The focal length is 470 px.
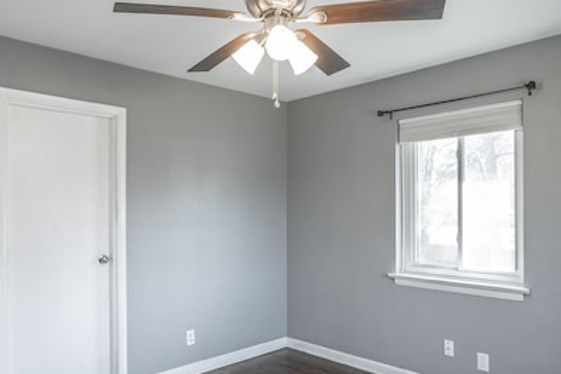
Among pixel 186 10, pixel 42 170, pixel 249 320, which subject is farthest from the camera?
pixel 249 320

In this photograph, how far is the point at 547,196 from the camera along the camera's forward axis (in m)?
2.99

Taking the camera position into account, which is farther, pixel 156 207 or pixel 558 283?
pixel 156 207

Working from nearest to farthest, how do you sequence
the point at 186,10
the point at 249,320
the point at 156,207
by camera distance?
the point at 186,10 < the point at 156,207 < the point at 249,320

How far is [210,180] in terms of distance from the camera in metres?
3.89

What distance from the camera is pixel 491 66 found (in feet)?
10.6

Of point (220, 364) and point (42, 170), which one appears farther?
point (220, 364)

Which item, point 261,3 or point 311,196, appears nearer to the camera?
point 261,3

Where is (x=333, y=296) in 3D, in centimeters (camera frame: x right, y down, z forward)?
(45, 95, 407)

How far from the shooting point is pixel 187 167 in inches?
146

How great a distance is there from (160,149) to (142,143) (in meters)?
0.16

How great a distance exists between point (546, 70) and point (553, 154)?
0.52m

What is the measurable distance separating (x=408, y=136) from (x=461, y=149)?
1.29 feet

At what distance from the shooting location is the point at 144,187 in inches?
134

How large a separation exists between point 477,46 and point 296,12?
165 cm

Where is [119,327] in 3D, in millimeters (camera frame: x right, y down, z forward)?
(-1143, 995, 3202)

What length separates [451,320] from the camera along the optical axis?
11.0 feet

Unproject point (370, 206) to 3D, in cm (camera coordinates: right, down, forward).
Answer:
(72, 16, 385)

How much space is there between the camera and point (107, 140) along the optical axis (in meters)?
3.26

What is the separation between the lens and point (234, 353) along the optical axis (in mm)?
3972

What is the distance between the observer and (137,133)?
11.1ft

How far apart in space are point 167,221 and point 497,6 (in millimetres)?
2539

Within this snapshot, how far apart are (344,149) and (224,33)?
1.63 metres
